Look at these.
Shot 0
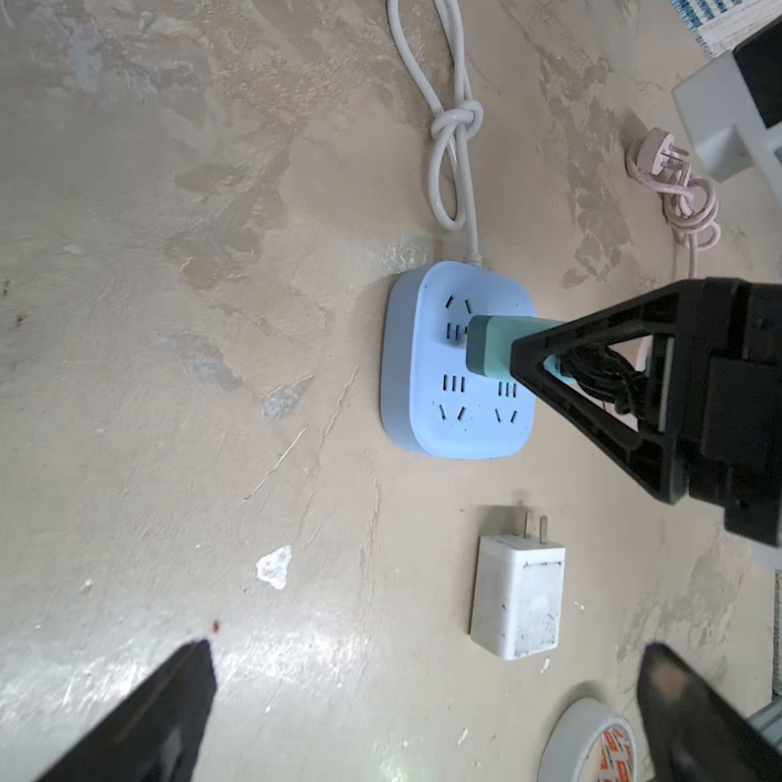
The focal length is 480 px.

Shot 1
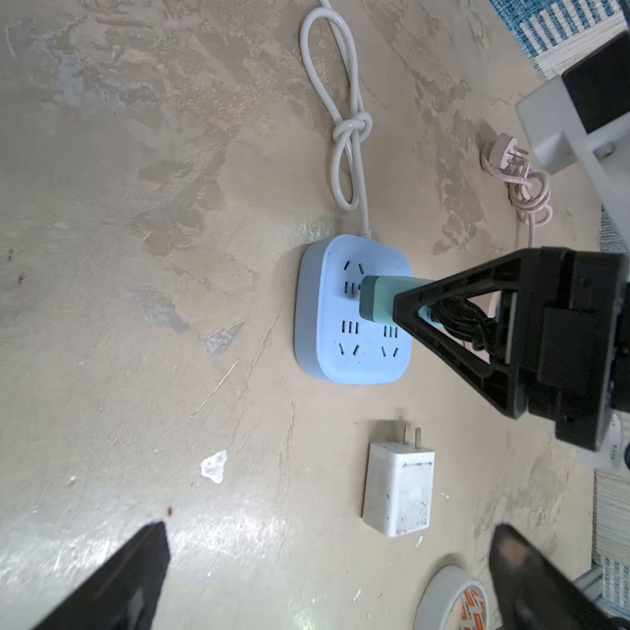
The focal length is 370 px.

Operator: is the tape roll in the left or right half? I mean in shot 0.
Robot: Right.
